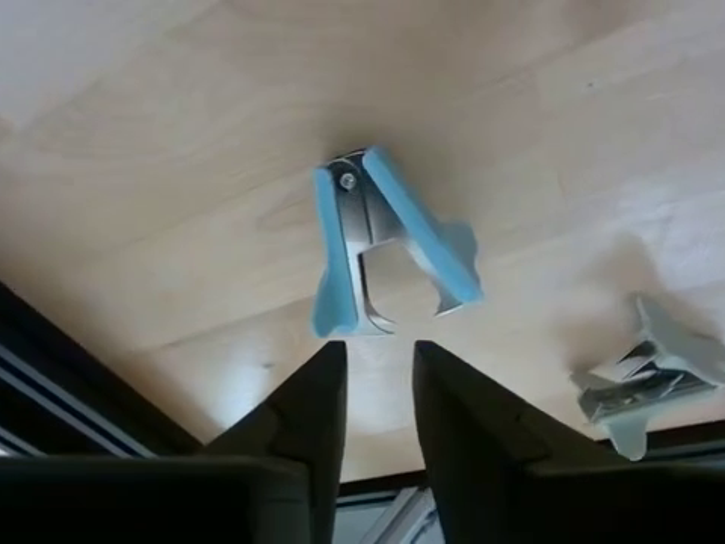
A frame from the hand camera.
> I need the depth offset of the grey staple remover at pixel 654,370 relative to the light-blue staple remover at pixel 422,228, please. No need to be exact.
I'd say 5 centimeters.
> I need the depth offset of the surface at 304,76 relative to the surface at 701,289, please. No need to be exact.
I'd say -4 centimeters.
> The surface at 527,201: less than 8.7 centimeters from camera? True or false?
False.
